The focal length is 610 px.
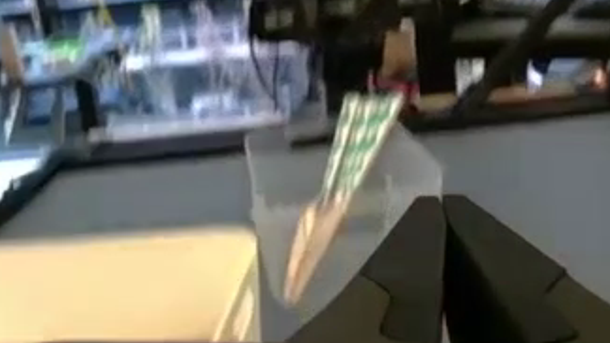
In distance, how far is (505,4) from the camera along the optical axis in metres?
1.132

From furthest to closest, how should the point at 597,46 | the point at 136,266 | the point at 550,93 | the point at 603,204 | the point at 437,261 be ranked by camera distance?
1. the point at 597,46
2. the point at 550,93
3. the point at 603,204
4. the point at 136,266
5. the point at 437,261

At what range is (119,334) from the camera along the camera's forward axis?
1.372 ft

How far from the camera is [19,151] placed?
11.874ft

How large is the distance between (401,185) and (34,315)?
0.301m

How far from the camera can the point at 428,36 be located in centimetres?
110.4

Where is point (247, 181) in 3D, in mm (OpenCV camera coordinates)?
(-60, 10, 688)

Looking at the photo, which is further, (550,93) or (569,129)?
(550,93)

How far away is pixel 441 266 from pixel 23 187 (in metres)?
0.719

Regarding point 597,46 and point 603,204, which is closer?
point 603,204

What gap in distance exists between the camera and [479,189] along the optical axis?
1.915ft

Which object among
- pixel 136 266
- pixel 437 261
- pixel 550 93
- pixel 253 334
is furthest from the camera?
pixel 550 93

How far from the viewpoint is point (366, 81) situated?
728mm

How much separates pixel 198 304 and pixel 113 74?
2.211 m

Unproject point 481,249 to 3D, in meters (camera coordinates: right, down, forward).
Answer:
(0.024, 0.011, 0.082)

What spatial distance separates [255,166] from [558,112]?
40.5cm

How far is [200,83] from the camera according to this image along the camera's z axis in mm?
3674

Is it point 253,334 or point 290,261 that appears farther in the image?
point 290,261

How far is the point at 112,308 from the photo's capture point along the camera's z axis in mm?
413

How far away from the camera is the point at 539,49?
3.199 ft

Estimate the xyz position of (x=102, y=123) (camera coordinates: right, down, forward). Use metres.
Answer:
(-0.760, -0.189, 2.423)

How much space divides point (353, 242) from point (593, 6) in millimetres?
780

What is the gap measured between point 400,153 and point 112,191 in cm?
34.3
